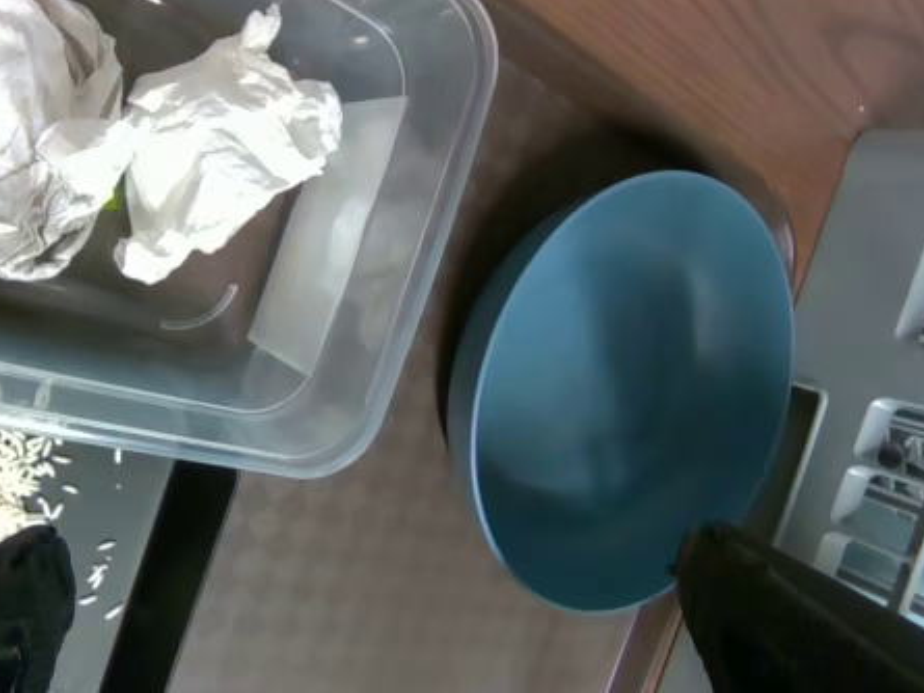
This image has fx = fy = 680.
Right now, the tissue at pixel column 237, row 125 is 129 millimeters from the gripper tips.
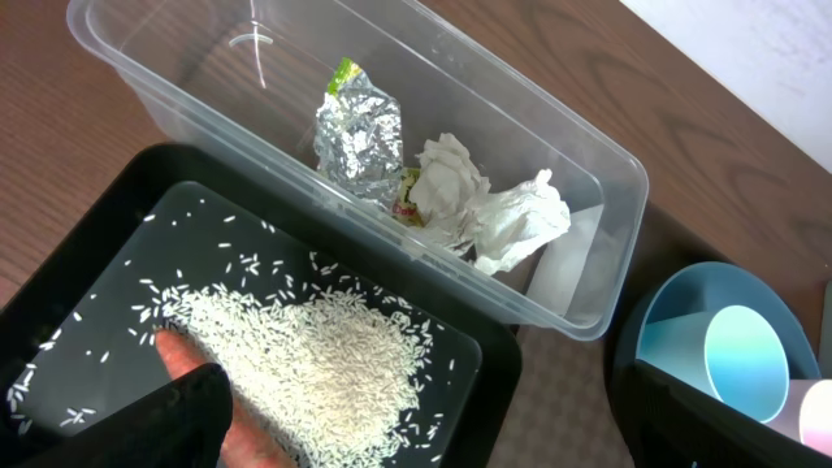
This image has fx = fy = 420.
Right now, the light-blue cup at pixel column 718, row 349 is 319 millimeters from the gripper tips.
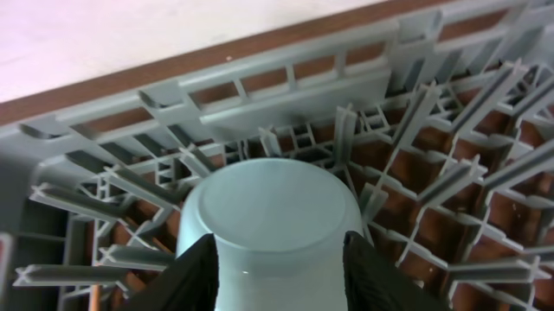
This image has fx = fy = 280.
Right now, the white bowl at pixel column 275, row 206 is 53 millimeters from the gripper tips.
